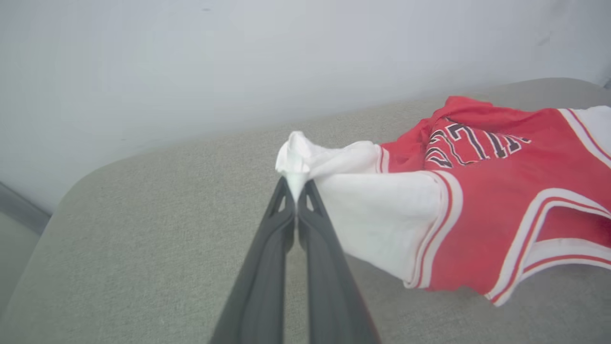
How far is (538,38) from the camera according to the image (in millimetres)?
576

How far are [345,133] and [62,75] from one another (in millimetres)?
530

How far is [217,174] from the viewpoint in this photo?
1.119 ft

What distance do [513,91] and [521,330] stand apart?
0.48 metres

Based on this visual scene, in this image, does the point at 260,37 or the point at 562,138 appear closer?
the point at 562,138

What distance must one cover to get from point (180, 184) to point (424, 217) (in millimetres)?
316

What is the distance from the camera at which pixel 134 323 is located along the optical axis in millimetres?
215

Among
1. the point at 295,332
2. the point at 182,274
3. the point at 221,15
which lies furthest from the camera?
the point at 221,15

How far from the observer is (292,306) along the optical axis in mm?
217

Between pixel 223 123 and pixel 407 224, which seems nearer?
pixel 407 224

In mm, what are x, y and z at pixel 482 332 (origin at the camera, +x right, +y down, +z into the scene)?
(161, 151, 197)

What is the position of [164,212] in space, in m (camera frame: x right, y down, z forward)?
(-0.180, 0.063, 0.299)

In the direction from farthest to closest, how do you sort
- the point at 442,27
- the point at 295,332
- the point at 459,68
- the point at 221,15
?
the point at 459,68
the point at 442,27
the point at 221,15
the point at 295,332

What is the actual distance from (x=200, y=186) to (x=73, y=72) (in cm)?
35.4

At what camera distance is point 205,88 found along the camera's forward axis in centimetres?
48.7

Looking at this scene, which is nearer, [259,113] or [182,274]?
[182,274]

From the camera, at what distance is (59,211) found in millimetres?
330

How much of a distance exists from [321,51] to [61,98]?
0.53 m

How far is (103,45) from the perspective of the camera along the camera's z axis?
392 mm

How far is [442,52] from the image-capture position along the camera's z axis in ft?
1.81

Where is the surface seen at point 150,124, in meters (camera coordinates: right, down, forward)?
(-0.344, -0.090, 0.516)

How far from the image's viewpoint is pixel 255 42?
0.45 metres

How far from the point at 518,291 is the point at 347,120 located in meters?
0.32
